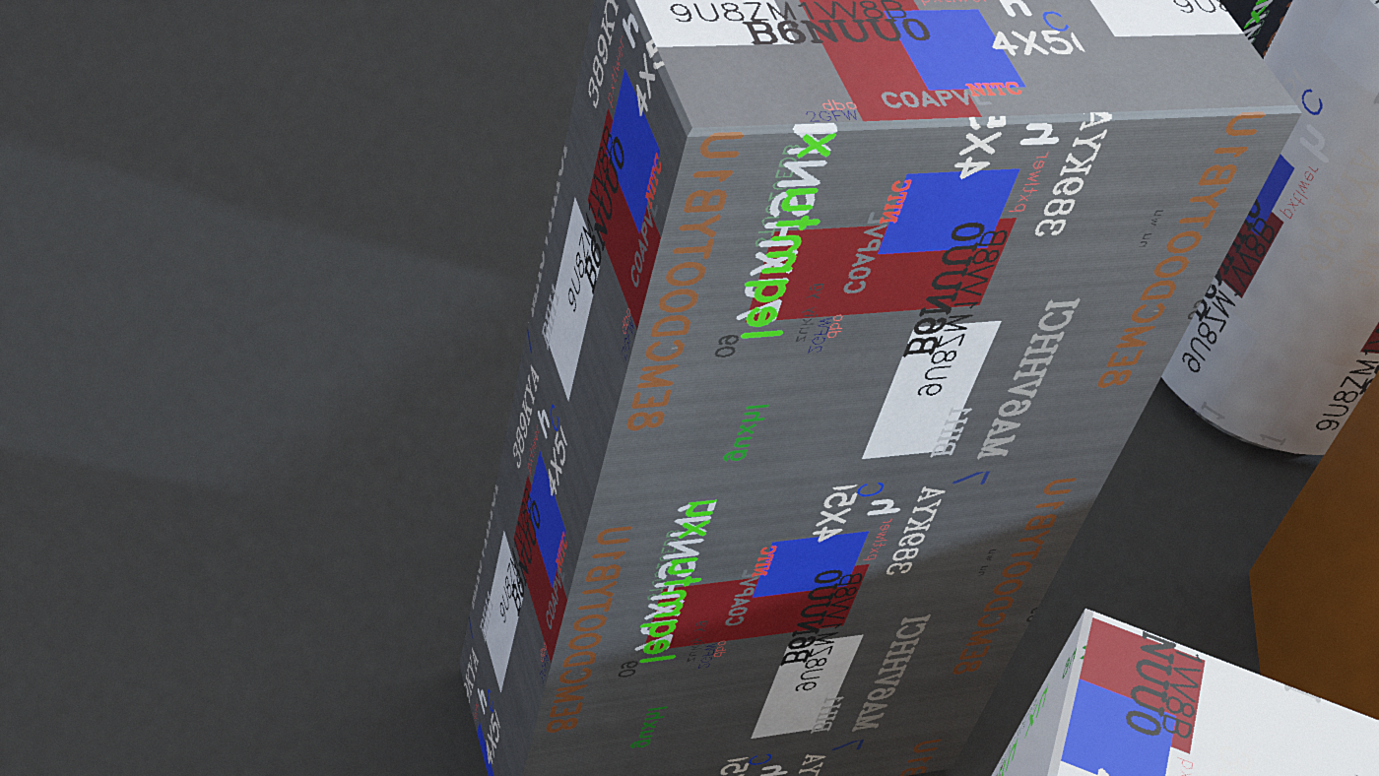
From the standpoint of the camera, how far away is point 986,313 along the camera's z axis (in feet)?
0.972

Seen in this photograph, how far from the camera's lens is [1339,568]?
0.408 meters

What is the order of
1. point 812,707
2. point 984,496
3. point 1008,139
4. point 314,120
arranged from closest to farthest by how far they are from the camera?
1. point 1008,139
2. point 984,496
3. point 812,707
4. point 314,120

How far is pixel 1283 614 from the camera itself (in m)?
0.431

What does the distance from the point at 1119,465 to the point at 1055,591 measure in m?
0.046

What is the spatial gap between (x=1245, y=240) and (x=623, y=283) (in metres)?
0.222

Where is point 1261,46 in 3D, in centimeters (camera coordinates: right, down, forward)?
(15.8, -9.4, 55.4)

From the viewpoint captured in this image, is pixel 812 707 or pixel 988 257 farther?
pixel 812 707

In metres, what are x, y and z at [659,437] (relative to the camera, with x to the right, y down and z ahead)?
(-0.004, 0.007, 0.295)

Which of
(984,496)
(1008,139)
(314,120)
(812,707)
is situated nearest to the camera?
(1008,139)

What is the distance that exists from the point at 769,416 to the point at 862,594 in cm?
5.8

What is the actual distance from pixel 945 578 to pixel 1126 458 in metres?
0.142

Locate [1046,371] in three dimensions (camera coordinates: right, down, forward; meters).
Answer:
(0.056, -0.003, 0.312)

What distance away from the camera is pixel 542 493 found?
0.329 meters

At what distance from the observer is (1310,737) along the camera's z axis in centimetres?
20.7

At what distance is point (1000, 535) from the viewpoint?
0.343m

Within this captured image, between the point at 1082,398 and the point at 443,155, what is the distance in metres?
0.229

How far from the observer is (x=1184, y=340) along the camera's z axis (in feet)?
1.574

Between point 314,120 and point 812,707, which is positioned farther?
point 314,120

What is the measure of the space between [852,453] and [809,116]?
71mm

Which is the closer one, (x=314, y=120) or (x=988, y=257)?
(x=988, y=257)

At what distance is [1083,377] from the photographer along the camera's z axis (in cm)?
31.6

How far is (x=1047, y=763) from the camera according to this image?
20.1 cm
